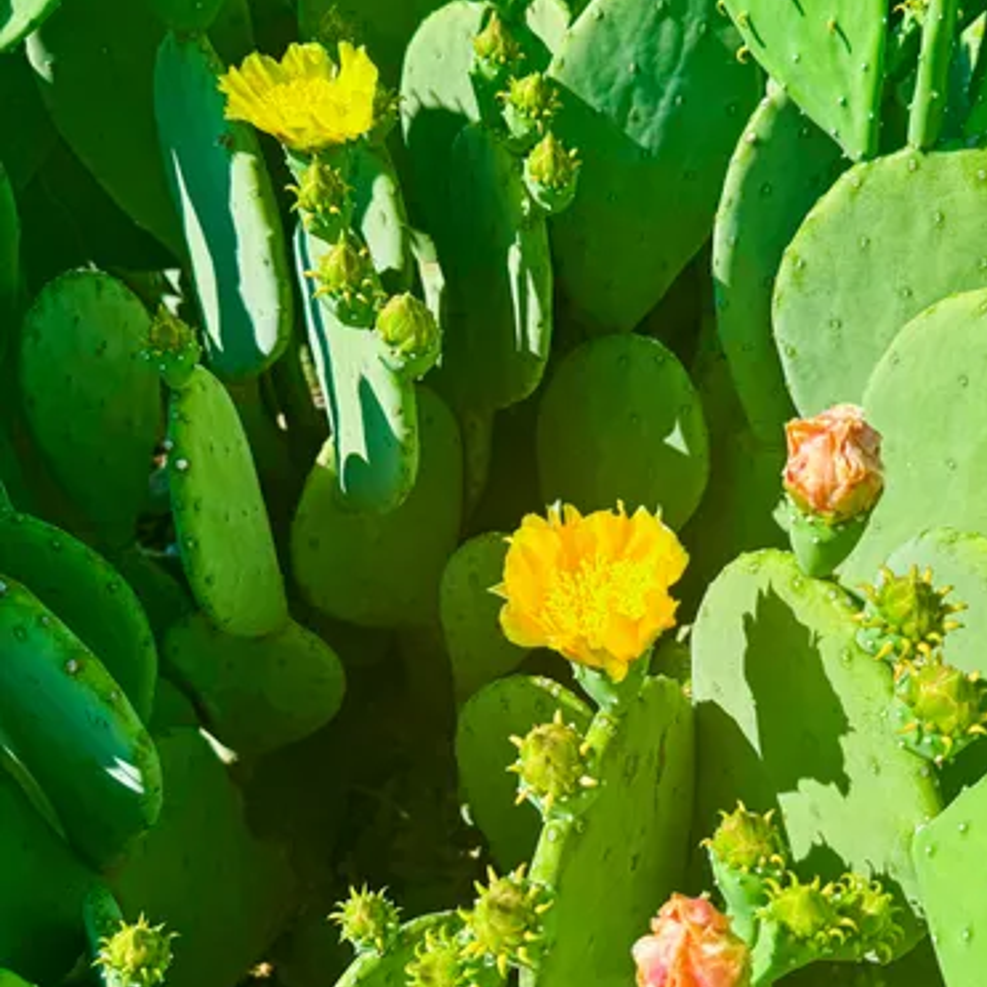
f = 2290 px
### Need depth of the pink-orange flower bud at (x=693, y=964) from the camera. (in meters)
0.801 m

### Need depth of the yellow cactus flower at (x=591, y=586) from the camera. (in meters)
0.909 m

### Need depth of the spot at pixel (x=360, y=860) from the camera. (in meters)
1.301 m

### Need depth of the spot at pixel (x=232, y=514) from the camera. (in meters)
1.084 m

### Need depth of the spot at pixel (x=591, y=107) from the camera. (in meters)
1.212 m

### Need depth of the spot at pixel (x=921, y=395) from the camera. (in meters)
1.049 m

